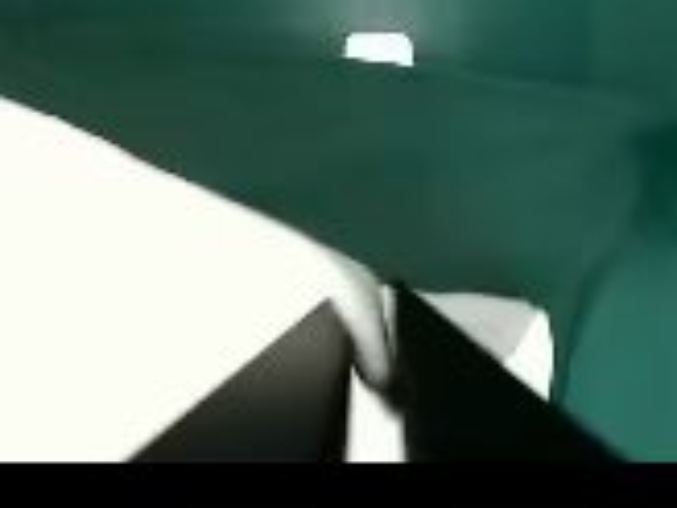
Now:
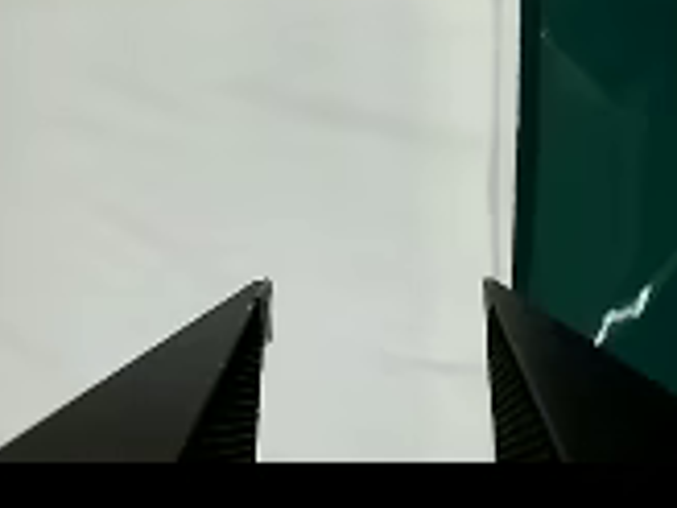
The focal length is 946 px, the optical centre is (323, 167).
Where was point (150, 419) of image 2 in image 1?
on the gripper
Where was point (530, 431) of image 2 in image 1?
on the gripper
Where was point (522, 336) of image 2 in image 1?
on the gripper
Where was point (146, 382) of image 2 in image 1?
on the gripper
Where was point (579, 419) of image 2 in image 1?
on the gripper
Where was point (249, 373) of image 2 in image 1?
on the gripper
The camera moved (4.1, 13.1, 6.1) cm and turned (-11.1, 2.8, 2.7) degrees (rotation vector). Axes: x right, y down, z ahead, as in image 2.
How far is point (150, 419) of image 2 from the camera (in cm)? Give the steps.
In image 1: it moves with the camera, so can't triangulate
Estimated depth ≈ 11.5 cm
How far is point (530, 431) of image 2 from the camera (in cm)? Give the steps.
In image 1: it moves with the camera, so can't triangulate
Estimated depth ≈ 13.6 cm
